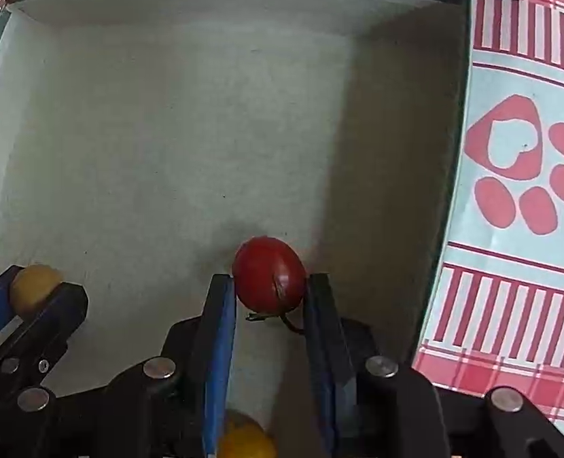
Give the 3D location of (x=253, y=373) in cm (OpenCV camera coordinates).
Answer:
(-0.9, 4.9, 13.5)

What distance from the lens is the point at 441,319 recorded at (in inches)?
4.80

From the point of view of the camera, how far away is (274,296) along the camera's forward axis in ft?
0.389

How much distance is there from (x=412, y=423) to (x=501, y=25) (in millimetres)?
129

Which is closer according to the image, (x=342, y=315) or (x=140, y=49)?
(x=342, y=315)

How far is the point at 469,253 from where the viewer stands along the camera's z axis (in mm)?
120

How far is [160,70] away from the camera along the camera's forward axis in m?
0.155

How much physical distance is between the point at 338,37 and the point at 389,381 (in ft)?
0.370

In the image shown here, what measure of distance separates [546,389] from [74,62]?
0.237 metres

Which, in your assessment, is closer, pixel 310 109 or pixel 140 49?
pixel 310 109

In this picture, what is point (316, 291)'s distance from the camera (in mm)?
111

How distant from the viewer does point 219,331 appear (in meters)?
0.095

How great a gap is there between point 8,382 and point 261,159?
11.2 centimetres

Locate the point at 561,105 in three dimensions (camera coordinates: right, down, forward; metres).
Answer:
(0.094, -0.038, 0.113)

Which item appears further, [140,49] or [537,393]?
[140,49]

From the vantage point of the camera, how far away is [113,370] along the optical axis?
151 millimetres

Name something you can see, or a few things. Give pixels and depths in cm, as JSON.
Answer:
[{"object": "red cherry tomato", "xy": [269, 274], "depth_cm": 11.8}, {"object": "pink strawberry-print cloth", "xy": [536, 155], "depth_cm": 11.5}]

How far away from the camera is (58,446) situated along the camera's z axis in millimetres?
65
